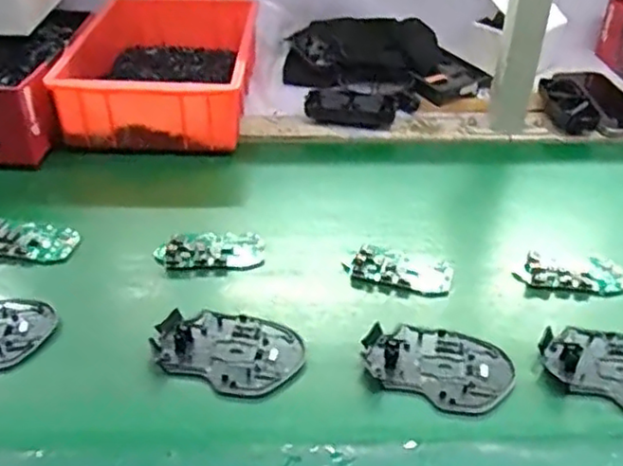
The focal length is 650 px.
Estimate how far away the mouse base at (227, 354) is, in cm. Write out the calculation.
Edge pixels: (148, 340), (303, 366)
Real size ~ 12.4 cm
Size in pixels = sqrt((303 - 148)**2 + (366 - 340)**2) = 157 px
Distance from the camera = focal length * real size / size in pixels = 650 * 12.4 / 157 = 51.3 cm
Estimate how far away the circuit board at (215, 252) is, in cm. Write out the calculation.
Edge pixels: (153, 252), (264, 250)
Real size ~ 10.3 cm
Size in pixels = sqrt((264 - 153)**2 + (252 - 250)**2) = 111 px
Distance from the camera = focal length * real size / size in pixels = 650 * 10.3 / 111 = 60.3 cm
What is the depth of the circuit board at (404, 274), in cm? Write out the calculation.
Edge pixels: (342, 262), (451, 288)
Real size ~ 10.2 cm
Size in pixels = sqrt((451 - 342)**2 + (288 - 262)**2) = 112 px
Distance from the camera = focal length * real size / size in pixels = 650 * 10.2 / 112 = 59.2 cm
